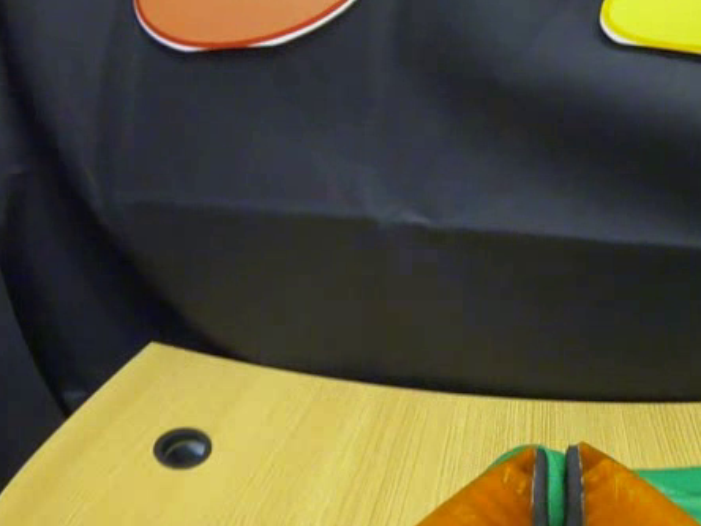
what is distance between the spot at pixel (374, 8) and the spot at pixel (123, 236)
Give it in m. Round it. around 0.38 meters
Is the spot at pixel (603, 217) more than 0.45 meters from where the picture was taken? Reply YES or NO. NO
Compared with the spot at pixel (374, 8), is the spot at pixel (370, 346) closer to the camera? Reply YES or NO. NO
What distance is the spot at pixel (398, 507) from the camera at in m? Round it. around 0.34 meters
